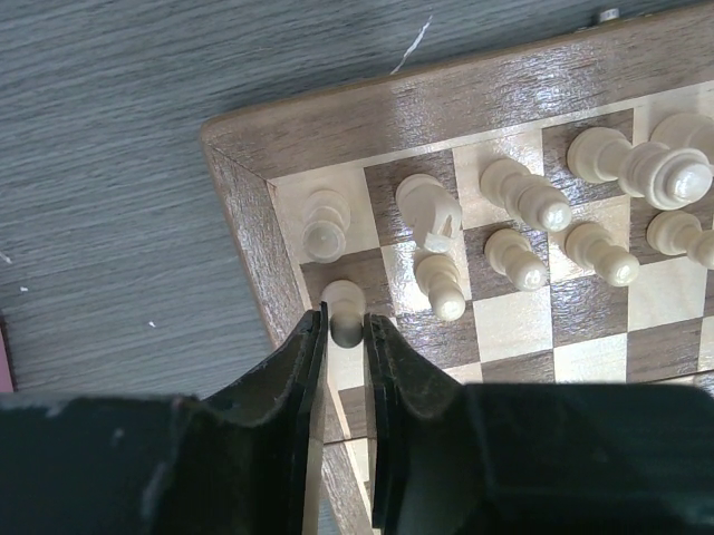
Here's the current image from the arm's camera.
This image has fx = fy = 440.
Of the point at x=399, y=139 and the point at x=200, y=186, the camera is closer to the point at x=399, y=139.
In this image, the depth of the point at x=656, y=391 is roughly 1.4 inches.
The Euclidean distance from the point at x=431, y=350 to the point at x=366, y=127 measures 3.6 inches.
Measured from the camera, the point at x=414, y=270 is 6.5 inches away.
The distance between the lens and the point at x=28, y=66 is 6.1 inches.
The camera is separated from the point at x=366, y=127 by 5.6 inches.
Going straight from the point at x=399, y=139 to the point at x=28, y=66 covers 5.3 inches.
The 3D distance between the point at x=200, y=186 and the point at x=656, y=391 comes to 6.7 inches.
